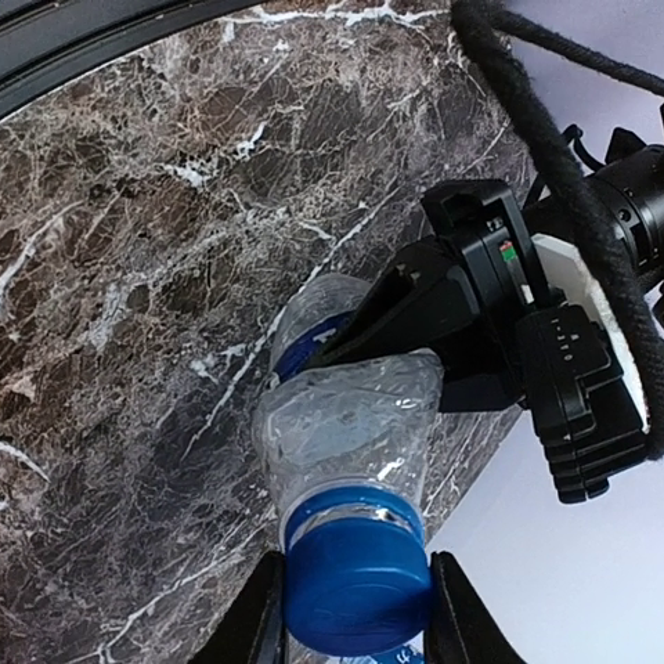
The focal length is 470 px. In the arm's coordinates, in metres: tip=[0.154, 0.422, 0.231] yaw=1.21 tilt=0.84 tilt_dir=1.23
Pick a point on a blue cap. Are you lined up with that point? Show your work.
Blue cap: at (358, 574)
Going straight down, the gripper lands at: (357, 573)
Gap right in the image ~ -0.007 m
Gap up in the image ~ 0.013 m
Image right, in the arm's axes = (cos(yaw), sin(yaw)) = (cos(1.21), sin(1.21)) = (0.353, 0.936)
Image up, in the arm's axes = (-sin(yaw), cos(yaw)) = (-0.936, 0.353)
Move = gap right * image right + gap up * image up = -0.007 * (0.353, 0.936) + 0.013 * (-0.936, 0.353) = (-0.015, -0.002) m
Target = tip + move = (0.154, 0.422) + (-0.015, -0.002) = (0.139, 0.420) m
Distance to move = sqrt((-0.015)**2 + (-0.002)**2) = 0.015 m
Lined up (within 0.02 m)? 0.015 < 0.02, so yes
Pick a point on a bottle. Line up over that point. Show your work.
Bottle: at (339, 432)
Going straight down, the gripper lands at: (357, 573)
Gap right in the image ~ 0.028 m, ignoring height (the point only appears left of the landing spot because of the viewpoint)
Gap up in the image ~ 0.007 m
Image right, in the arm's axes = (cos(yaw), sin(yaw)) = (cos(1.21), sin(1.21)) = (0.353, 0.936)
Image up, in the arm's axes = (-sin(yaw), cos(yaw)) = (-0.936, 0.353)
Move = gap right * image right + gap up * image up = 0.028 * (0.353, 0.936) + 0.007 * (-0.936, 0.353) = (0.003, 0.029) m
Target = tip + move = (0.154, 0.422) + (0.003, 0.029) = (0.157, 0.451) m
Distance to move = sqrt(0.003**2 + 0.029**2) = 0.029 m
Lined up before the move (within 0.02 m)? 0.029 >= 0.02, so no
